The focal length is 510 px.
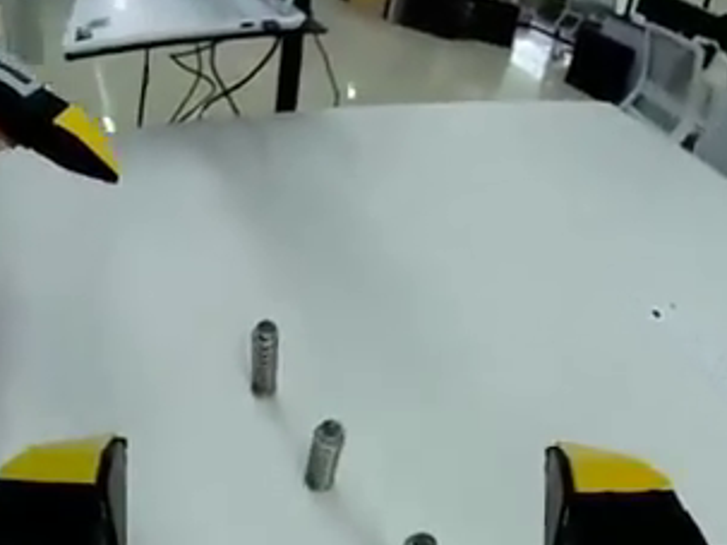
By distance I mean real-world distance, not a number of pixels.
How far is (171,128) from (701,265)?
27.15 inches

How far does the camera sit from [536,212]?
1.844 feet

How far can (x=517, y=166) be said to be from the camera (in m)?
0.651

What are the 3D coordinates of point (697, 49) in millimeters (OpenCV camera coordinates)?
(1666, -1036, 1926)

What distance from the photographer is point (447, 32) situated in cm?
463.4

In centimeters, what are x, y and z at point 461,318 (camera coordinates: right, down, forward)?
(7.9, 3.7, 40.2)

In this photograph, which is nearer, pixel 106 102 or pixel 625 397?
pixel 625 397

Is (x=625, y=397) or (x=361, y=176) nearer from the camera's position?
(x=625, y=397)

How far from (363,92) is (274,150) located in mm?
2566

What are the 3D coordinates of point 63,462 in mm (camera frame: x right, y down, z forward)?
(-52, 35, 75)

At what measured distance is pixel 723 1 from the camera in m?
4.008

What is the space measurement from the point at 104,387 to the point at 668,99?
2776 millimetres

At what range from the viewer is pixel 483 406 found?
33.6 centimetres

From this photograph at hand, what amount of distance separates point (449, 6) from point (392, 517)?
511.9 centimetres

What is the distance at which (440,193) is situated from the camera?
1.817ft

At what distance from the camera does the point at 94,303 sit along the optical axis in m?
0.342

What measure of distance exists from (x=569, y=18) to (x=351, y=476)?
221.58 inches

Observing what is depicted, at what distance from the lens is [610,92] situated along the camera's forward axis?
13.366 feet

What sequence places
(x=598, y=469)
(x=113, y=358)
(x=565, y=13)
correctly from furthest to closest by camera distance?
(x=565, y=13), (x=113, y=358), (x=598, y=469)

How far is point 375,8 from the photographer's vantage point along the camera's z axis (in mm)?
4602

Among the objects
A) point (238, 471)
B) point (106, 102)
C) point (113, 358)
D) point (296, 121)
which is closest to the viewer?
point (238, 471)

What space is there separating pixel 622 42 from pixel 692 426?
4.856 meters

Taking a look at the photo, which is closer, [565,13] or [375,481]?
[375,481]
